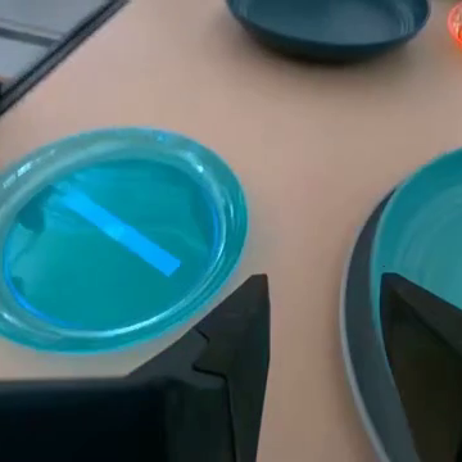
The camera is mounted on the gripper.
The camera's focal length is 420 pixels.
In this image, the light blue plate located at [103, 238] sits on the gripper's left.
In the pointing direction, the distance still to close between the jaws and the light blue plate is 12.9 cm.
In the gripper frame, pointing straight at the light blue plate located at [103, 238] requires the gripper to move down.
